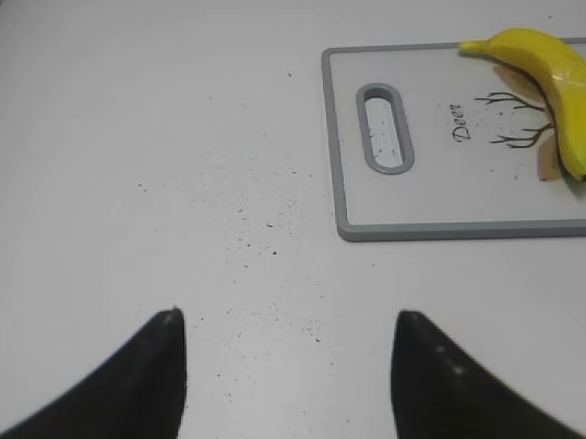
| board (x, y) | (440, 196) |
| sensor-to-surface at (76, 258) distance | 395 mm |
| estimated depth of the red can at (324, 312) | not found |
